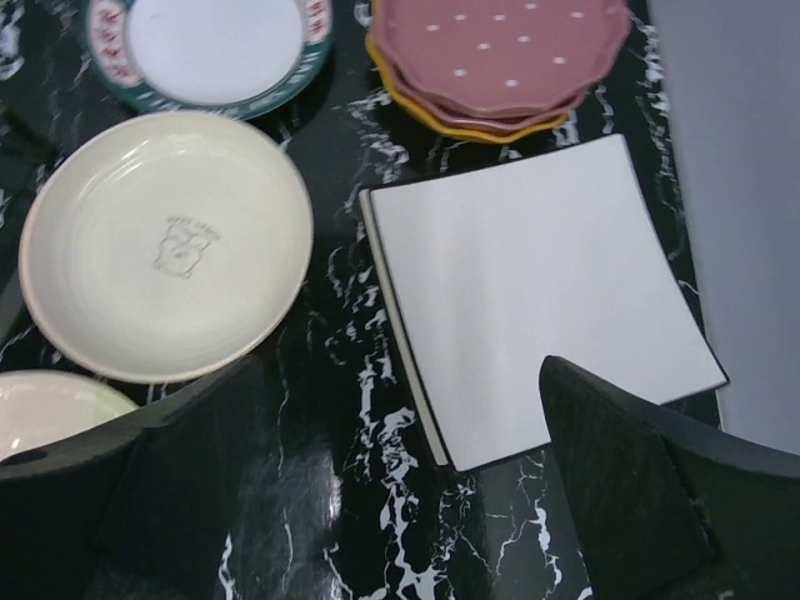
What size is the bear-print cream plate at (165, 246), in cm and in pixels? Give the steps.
Actual size: about 20.0 cm
Opposite edges: (20, 246), (310, 246)
Apparent size = 310 - 20 = 290 px
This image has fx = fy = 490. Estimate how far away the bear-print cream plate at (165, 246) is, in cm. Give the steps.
Distance from the camera = focal length * actual size / apparent size = 490 * 20.0 / 290 = 33.8 cm
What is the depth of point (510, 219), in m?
0.38
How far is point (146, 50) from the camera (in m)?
0.41
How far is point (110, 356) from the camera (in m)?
0.33
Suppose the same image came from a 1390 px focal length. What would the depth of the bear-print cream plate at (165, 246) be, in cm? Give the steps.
Distance from the camera = focal length * actual size / apparent size = 1390 * 20.0 / 290 = 95.9 cm
